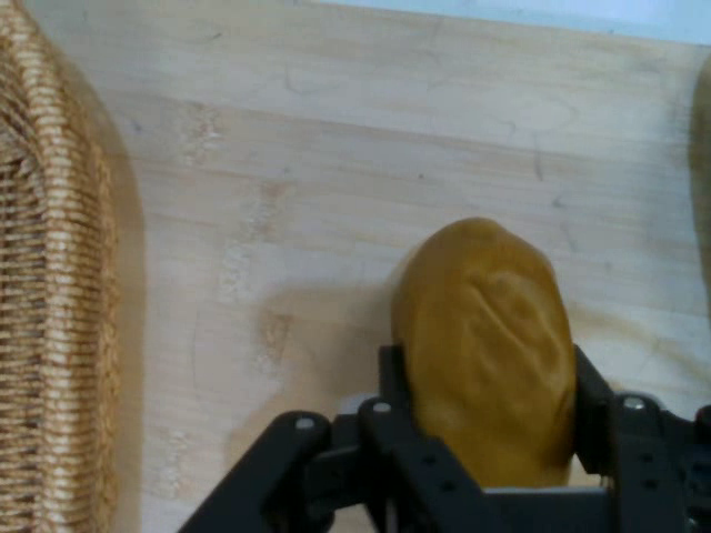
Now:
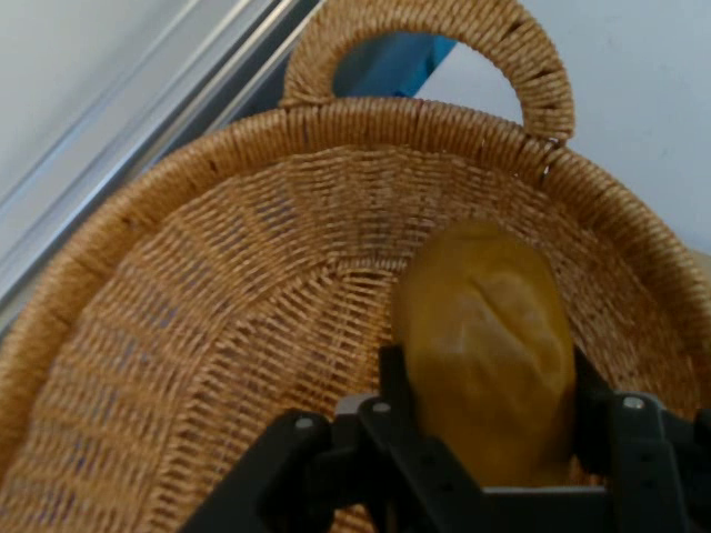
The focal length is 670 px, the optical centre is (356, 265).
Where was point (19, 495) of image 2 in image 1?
out of view
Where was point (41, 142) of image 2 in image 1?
out of view
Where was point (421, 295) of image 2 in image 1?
moved
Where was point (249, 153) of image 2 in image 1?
out of view
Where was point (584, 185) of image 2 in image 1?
out of view
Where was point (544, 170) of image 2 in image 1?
out of view
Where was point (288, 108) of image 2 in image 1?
out of view
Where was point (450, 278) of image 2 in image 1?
moved
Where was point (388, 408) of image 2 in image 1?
on the gripper
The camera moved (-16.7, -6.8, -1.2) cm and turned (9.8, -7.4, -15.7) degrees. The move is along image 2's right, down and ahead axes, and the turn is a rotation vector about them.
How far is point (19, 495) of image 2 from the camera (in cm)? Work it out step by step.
Match in image 1: out of view, so can't triangulate
Estimated depth ~ 25.5 cm
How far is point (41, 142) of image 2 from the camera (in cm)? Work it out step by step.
Match in image 1: out of view, so can't triangulate
Estimated depth ~ 35.9 cm
